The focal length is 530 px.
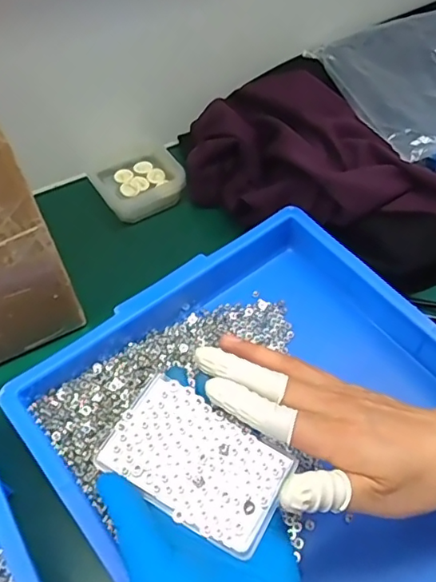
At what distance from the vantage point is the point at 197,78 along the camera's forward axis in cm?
67.0

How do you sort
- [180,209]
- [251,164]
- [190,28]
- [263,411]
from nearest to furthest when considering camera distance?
[263,411]
[251,164]
[180,209]
[190,28]

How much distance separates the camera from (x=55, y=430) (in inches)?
15.76

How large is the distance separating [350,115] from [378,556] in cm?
38.2

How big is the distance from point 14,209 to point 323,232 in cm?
25.4

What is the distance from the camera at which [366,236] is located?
467 mm

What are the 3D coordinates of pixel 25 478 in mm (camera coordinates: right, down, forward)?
(-139, 136, 412)

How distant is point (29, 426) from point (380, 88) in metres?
0.447

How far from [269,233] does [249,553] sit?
28.4 cm

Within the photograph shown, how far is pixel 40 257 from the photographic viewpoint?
1.283 feet

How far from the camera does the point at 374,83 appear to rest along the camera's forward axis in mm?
529

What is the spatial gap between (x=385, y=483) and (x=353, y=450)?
0.023 meters

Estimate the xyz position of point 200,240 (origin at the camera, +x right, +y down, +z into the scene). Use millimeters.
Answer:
(-18, -54, 560)

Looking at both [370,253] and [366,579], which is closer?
[366,579]

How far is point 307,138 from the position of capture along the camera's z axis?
48.2 cm

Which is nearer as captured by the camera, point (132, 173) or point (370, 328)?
point (370, 328)

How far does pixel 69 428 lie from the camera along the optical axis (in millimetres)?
401

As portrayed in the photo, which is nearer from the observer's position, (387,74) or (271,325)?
(271,325)

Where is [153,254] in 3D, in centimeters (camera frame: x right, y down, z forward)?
(-6.4, -3.9, 55.1)

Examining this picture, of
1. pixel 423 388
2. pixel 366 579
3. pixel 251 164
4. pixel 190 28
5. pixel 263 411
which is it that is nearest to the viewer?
pixel 263 411

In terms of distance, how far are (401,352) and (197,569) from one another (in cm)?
26.3

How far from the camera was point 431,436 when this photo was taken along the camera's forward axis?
29.2 centimetres

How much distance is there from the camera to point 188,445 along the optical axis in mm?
302
